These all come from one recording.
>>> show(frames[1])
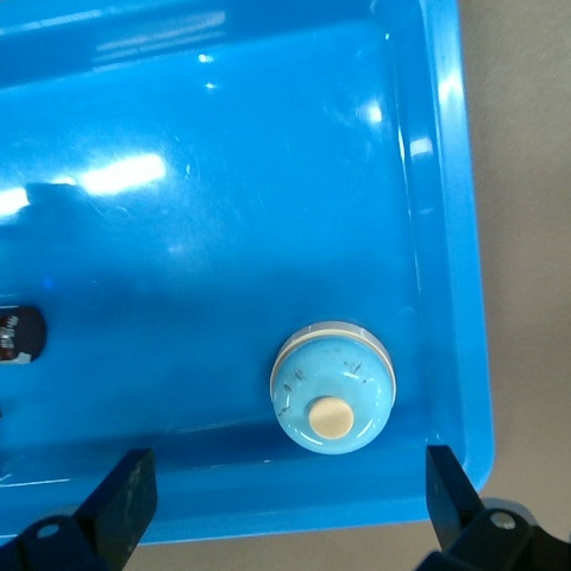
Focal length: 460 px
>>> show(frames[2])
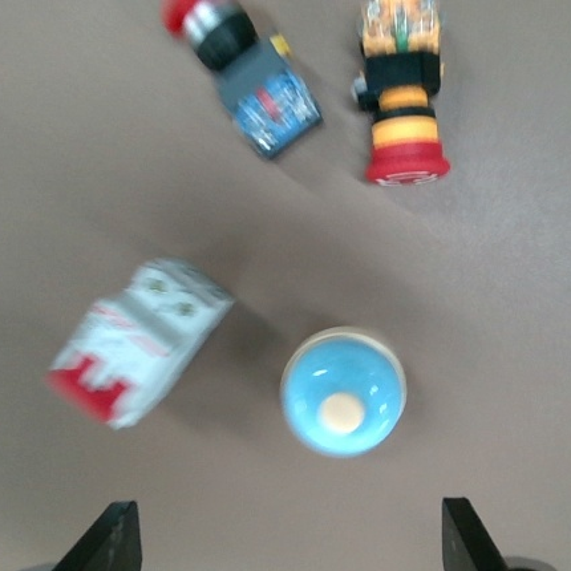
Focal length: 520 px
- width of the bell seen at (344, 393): 6.3 centimeters
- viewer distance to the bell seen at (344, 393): 23.7 centimeters
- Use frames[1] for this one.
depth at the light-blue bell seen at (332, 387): 20.8 centimeters
